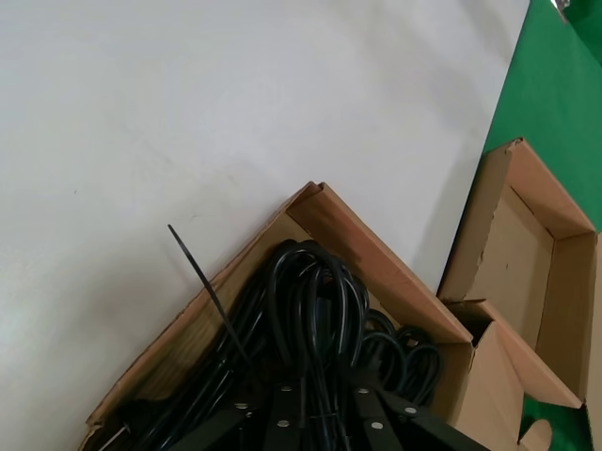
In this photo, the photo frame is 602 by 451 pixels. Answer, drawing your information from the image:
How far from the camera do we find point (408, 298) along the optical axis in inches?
11.34

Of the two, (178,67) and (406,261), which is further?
(406,261)

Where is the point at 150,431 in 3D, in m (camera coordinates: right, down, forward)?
(-0.072, 0.097, 0.173)

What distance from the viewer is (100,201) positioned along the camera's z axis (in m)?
0.221

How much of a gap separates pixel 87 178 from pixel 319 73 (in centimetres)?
22.6

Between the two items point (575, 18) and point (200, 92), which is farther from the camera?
point (575, 18)

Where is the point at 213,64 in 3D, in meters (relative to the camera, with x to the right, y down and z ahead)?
(-0.070, -0.128, 0.287)

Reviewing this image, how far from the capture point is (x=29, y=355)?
18.7cm

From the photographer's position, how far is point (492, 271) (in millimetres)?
426

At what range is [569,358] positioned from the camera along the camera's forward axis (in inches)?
15.98

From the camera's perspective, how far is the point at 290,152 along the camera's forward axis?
30.8cm

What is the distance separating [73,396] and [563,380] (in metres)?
0.458

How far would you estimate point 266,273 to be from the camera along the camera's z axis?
0.244 m

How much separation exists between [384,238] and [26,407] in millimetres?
280

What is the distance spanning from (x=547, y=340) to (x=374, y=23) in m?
0.425

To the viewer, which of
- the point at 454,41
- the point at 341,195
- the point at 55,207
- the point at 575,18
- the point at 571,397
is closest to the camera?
the point at 55,207

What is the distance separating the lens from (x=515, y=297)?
44.0cm

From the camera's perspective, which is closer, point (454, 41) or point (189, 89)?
point (189, 89)

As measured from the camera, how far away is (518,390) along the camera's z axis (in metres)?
0.377

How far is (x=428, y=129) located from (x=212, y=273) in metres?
0.305

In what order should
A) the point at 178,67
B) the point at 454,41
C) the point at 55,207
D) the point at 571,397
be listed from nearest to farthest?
the point at 55,207 → the point at 178,67 → the point at 571,397 → the point at 454,41

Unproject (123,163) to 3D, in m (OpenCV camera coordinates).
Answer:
(-0.114, -0.041, 0.234)

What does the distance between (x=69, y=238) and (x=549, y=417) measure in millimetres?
514
